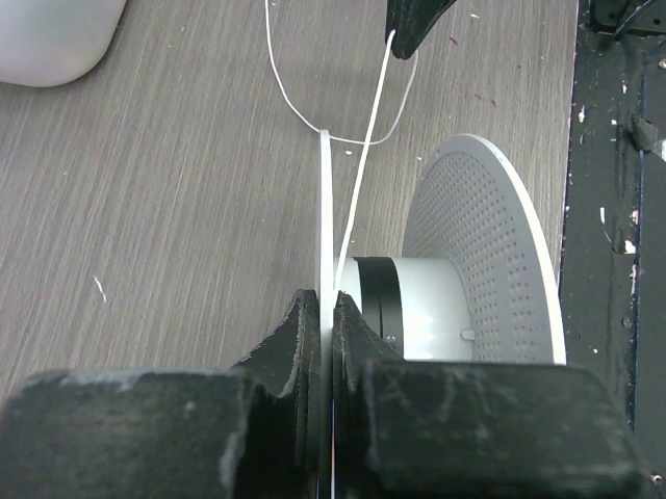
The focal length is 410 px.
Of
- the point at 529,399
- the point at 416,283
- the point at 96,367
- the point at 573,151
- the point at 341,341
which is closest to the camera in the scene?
the point at 529,399

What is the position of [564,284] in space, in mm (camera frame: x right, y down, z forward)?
(188, 27, 331)

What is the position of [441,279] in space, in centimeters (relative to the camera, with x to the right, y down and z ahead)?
(4.7, 1.2, 18.0)

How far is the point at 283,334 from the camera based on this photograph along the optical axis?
10.1 centimetres

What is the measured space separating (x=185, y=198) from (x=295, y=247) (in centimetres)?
10.6

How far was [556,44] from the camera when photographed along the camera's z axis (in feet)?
1.246

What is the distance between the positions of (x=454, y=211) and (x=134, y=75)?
34.4 cm

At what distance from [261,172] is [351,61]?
135 mm

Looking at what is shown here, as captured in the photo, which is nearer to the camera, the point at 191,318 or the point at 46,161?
the point at 191,318

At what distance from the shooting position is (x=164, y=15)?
394 mm

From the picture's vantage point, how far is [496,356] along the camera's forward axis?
0.145m

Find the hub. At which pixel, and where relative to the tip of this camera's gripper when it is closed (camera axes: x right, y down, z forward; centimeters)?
[416,313], offset (3.8, 0.7, 1.9)

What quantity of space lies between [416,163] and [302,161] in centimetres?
10.0

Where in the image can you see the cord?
(361, 172)

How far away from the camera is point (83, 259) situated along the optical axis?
0.344 metres

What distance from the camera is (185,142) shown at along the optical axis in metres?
0.365

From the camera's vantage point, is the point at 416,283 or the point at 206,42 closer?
the point at 416,283

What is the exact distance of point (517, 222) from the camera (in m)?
0.131

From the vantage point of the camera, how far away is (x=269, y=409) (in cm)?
4.3
